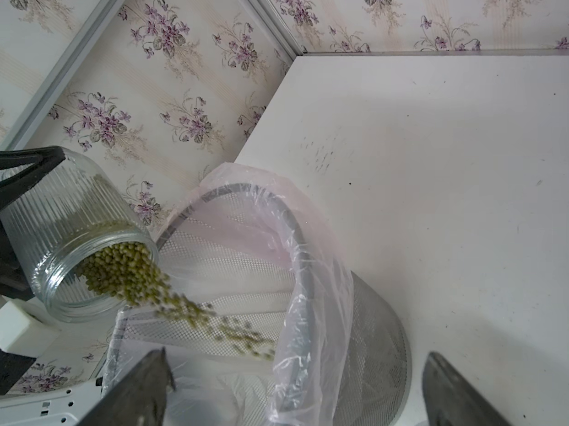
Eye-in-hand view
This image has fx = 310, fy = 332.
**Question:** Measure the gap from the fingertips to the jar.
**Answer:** about 20.8 cm

